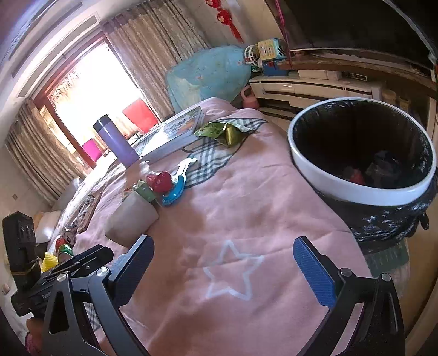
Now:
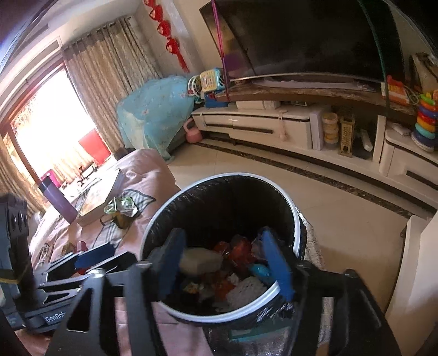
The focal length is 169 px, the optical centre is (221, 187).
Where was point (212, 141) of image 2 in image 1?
[270, 109]
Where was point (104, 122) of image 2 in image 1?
[153, 89]
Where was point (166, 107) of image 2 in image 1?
[222, 73]
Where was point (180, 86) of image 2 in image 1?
[236, 54]
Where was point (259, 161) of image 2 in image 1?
hidden
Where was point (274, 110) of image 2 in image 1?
[337, 81]
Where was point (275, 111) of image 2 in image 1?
[338, 82]
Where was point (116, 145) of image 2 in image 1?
[166, 111]
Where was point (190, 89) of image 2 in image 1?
[247, 58]
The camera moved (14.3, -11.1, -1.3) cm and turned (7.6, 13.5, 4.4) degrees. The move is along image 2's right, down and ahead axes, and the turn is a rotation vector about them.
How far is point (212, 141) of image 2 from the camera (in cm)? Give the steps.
In image 1: (270, 109)
Lens distortion: too large to triangulate
Depth by eye ~ 160.0 cm
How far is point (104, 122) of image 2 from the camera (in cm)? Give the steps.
In image 1: (153, 89)
Lens distortion: too large to triangulate
Depth by eye ~ 178.5 cm
